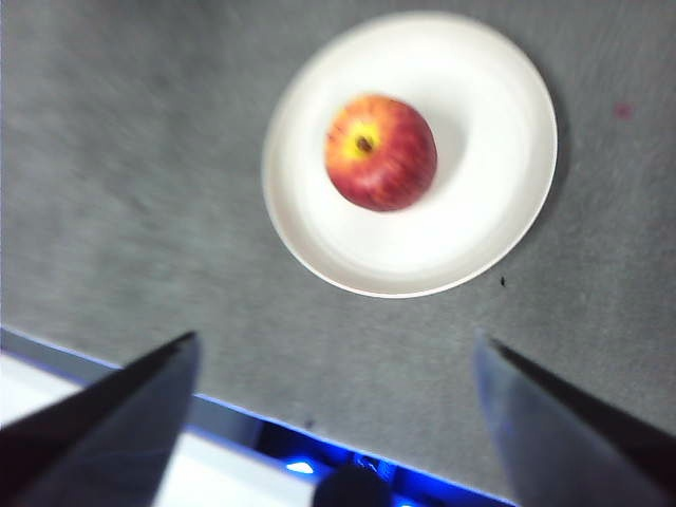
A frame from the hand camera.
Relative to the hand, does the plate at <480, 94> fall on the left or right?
The answer is right.
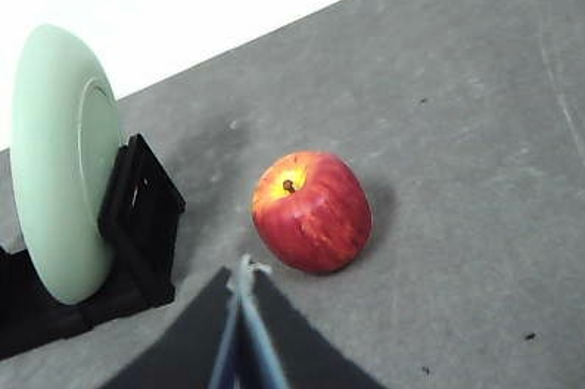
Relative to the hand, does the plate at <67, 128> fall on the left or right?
The answer is left.
